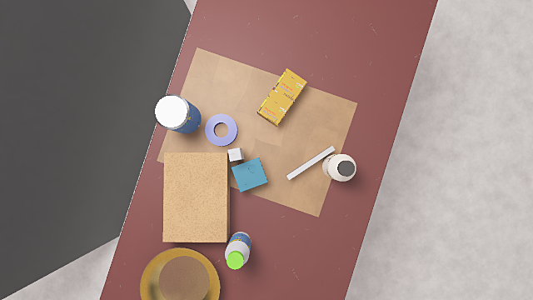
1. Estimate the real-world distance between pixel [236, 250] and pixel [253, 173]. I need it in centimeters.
Approx. 15.9 cm.
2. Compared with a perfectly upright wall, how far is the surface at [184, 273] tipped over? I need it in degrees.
Approx. 90°.
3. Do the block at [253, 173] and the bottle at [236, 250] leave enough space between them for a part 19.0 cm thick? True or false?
False.
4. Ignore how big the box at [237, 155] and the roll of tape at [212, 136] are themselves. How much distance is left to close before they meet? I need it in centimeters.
Approx. 1.4 cm.
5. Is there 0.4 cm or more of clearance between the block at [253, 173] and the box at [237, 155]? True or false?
True.
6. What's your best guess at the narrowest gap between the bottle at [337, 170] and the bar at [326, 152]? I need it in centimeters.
Approx. 0.6 cm.
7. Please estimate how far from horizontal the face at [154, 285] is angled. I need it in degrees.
Approx. 39°.
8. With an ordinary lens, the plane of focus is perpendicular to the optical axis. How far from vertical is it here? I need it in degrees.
Approx. 89°.
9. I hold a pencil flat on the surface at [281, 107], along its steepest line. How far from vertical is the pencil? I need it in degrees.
Approx. 89°.
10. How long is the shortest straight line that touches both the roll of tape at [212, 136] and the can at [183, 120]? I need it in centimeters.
Approx. 1.5 cm.
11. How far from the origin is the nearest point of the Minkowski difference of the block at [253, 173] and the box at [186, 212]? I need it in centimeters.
Approx. 0.6 cm.
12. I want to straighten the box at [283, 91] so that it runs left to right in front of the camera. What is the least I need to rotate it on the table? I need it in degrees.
Approx. 55°.
